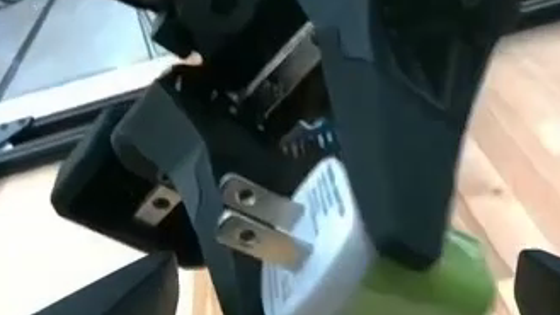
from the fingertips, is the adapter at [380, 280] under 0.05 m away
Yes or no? Yes.
